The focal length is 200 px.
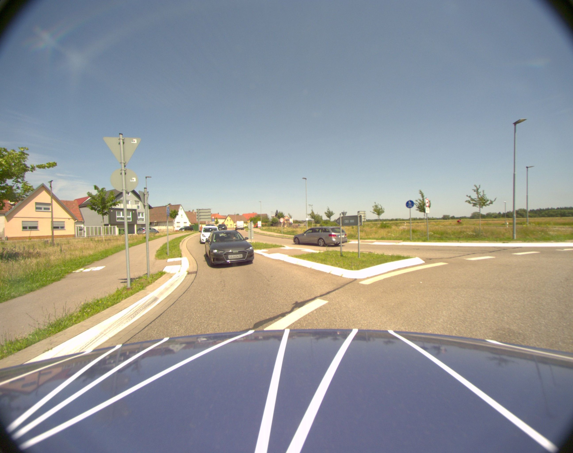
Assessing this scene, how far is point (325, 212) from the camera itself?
217 feet

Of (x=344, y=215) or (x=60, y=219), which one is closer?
(x=344, y=215)

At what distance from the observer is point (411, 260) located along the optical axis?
8.74 meters

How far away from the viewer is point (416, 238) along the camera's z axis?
57.9ft

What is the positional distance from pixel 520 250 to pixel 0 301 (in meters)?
19.8

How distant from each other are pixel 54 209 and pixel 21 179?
32.4 metres

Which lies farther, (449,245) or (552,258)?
(449,245)

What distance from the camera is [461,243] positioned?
12871 millimetres

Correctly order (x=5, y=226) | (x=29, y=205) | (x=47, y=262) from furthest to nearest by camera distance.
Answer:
(x=29, y=205)
(x=5, y=226)
(x=47, y=262)

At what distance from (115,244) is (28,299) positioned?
567 inches

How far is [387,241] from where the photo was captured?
1796 cm

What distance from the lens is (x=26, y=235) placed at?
91.6ft

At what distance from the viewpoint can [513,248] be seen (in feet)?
36.4

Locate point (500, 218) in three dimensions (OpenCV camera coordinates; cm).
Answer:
(6444, -311, 6080)

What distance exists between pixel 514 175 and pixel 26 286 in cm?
2631

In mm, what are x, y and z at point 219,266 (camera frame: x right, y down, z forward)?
(-2643, 1447, 7760)

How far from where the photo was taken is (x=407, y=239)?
17.8 metres

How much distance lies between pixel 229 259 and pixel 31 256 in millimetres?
10723

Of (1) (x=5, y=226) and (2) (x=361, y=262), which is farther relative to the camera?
(1) (x=5, y=226)

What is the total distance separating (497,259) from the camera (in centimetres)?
812

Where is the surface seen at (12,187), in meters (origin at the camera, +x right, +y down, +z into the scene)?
(-11.93, -1.79, 8.71)

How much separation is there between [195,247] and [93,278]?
8401 mm

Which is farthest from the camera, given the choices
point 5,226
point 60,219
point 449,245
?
point 60,219
